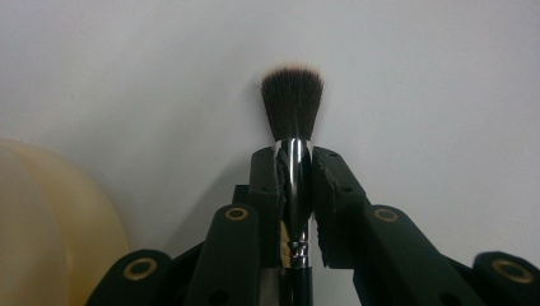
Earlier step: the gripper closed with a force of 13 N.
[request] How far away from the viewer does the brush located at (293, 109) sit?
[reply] 0.096 meters.
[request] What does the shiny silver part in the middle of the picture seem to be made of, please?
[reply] Polished metal
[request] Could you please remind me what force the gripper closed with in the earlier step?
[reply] 13 N
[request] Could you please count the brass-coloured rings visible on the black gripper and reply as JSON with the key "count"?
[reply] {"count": 4}
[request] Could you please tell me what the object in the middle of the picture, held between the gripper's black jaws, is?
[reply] It is a brush with dark bristles.
